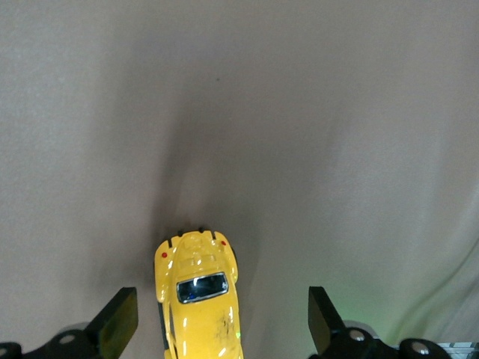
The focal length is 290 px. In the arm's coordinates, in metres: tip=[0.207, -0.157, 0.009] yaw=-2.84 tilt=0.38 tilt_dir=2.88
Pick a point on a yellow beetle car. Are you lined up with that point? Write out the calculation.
Yellow beetle car: at (195, 262)
Where the gripper would land: (223, 292)
Gap right in the image: about -0.014 m
Gap up in the image: about 0.022 m
Image right, in the arm's axes = (cos(yaw), sin(yaw)) = (cos(-2.84), sin(-2.84)) = (-0.955, -0.297)
Image up, in the arm's axes = (-sin(yaw), cos(yaw)) = (0.297, -0.955)
Move = gap right * image right + gap up * image up = -0.014 * (-0.955, -0.297) + 0.022 * (0.297, -0.955) = (0.020, -0.017) m
Target = tip + move = (0.207, -0.157) + (0.020, -0.017) = (0.227, -0.174) m
Distance to move = sqrt(0.020^2 + (-0.017)^2) = 0.026 m
Lined up (within 0.02 m)? 0.026 >= 0.02, so no
